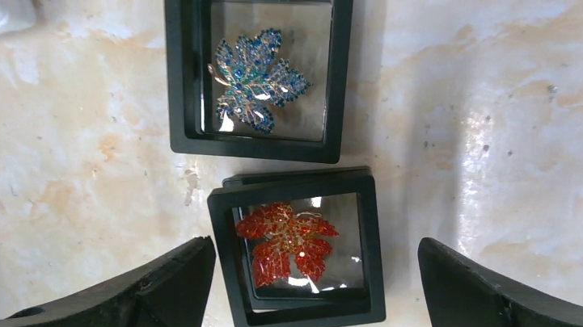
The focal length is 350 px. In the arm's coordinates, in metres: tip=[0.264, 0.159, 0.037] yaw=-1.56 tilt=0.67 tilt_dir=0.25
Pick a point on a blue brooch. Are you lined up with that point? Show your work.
Blue brooch: at (256, 79)
Spot straight below the gripper: (318, 235)
Offset right in the picture ≈ -0.025 m
Offset up in the picture ≈ 0.068 m
Picture right, in the arm's axes = (cos(yaw), sin(yaw)) = (cos(-1.56), sin(-1.56)) = (0.011, -1.000)
Picture up, in the arm's axes = (-sin(yaw), cos(yaw)) = (1.000, 0.011)
Move = offset right * picture right + offset up * picture up = -0.025 * (0.011, -1.000) + 0.068 * (1.000, 0.011) = (0.068, 0.026) m
Target = tip + move = (0.264, 0.159) + (0.068, 0.026) = (0.332, 0.185) m
Distance to move = sqrt(0.068^2 + 0.026^2) = 0.073 m
Lined up (within 0.02 m)? 0.073 >= 0.02, so no
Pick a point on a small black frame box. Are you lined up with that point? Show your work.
Small black frame box: at (303, 311)
Spot straight below the gripper: (318, 235)
Offset right in the picture ≈ -0.006 m
Offset up in the picture ≈ -0.036 m
Picture right, in the arm's axes = (cos(yaw), sin(yaw)) = (cos(-1.56), sin(-1.56)) = (0.011, -1.000)
Picture up, in the arm's axes = (-sin(yaw), cos(yaw)) = (1.000, 0.011)
Move = offset right * picture right + offset up * picture up = -0.006 * (0.011, -1.000) + (-0.036) * (1.000, 0.011) = (-0.036, 0.006) m
Target = tip + move = (0.264, 0.159) + (-0.036, 0.006) = (0.228, 0.165) m
Distance to move = sqrt((-0.036)^2 + 0.006^2) = 0.036 m
Lined up (within 0.02 m)? 0.036 >= 0.02, so no
